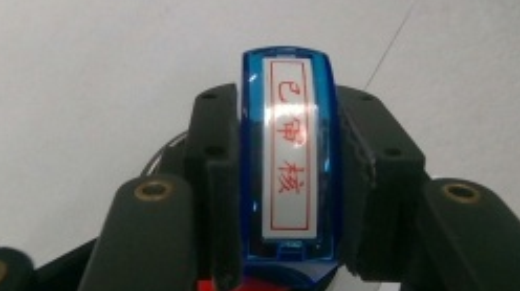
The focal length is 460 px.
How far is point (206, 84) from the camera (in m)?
0.17
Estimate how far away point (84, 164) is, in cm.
16.1
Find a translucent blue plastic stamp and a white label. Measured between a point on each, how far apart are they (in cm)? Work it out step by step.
Translucent blue plastic stamp: pixel (290, 197), depth ≈ 9.9 cm
White label: pixel (290, 170), depth ≈ 10.0 cm
Offset across the image ≈ 0.6 cm
Depth offset = 10.0 − 9.9 = 0.1 cm
Total distance = √(offset across the image² + depth offset²) = √(0.6² + 0.1²) = 0.6 cm
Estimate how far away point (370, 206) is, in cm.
8.6
